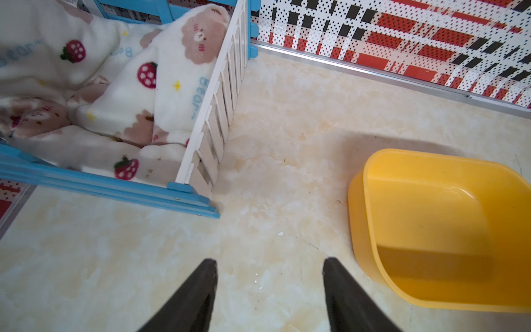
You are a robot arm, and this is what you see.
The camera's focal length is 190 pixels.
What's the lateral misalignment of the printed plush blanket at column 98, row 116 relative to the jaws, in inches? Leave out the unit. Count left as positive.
8.3
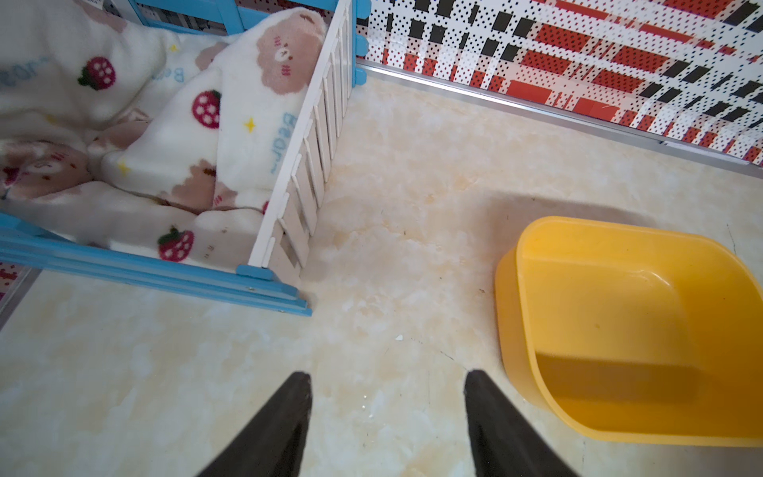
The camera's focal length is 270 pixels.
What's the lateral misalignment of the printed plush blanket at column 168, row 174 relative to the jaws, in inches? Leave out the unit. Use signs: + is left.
7.5
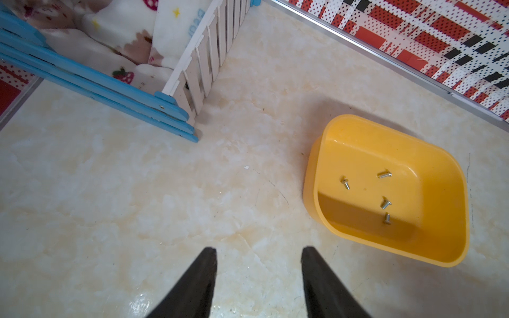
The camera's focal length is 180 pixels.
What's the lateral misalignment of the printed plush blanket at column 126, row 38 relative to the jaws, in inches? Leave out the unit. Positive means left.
7.3
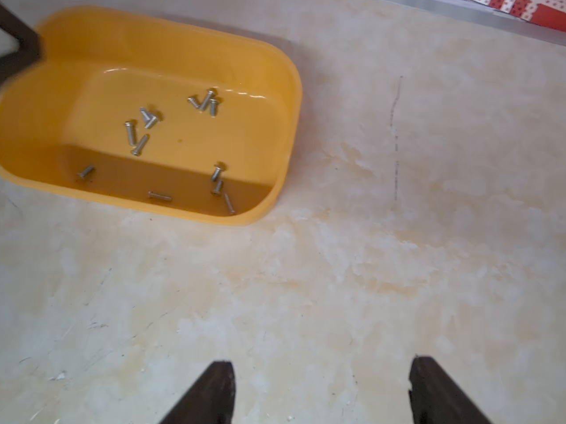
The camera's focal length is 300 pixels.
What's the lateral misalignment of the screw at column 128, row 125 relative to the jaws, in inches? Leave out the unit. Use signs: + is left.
7.8
